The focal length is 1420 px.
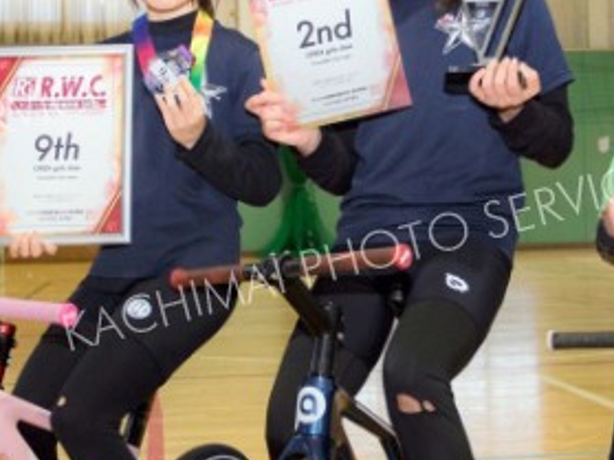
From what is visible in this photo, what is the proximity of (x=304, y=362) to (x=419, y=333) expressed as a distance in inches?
9.6

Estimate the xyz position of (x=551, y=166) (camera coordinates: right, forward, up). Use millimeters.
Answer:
(459, 2651, 120)

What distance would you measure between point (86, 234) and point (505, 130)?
0.75m

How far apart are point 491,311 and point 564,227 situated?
17481 mm

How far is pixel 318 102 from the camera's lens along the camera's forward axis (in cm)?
241

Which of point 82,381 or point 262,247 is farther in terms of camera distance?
point 262,247

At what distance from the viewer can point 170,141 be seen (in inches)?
106

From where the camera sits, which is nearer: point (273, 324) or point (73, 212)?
point (73, 212)

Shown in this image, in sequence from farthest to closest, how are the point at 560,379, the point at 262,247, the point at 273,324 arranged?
the point at 262,247 > the point at 273,324 > the point at 560,379

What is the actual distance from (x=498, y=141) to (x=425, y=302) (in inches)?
13.3

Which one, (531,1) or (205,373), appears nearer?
(531,1)

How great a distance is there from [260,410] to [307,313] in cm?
351

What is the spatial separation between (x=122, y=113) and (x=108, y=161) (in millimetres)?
91

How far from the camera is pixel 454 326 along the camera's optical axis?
2406mm

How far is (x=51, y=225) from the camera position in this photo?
98.9 inches

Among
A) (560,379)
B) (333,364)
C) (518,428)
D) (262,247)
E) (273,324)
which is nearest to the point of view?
(333,364)

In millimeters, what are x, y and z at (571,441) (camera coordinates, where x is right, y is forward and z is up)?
(929, 4934, -743)

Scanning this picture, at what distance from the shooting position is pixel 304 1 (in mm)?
2385

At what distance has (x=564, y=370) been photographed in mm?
6922

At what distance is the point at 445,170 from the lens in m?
2.53

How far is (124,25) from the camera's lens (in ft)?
59.4

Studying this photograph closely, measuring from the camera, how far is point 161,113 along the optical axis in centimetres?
259

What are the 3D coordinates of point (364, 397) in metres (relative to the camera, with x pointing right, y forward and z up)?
(0.24, 6.01, -0.71)
